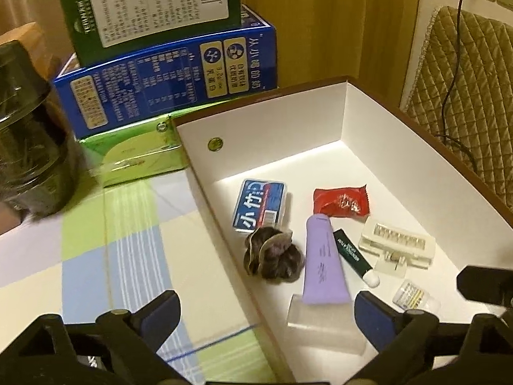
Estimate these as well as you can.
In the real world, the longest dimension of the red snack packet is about 0.067 meters.
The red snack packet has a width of 0.034 meters.
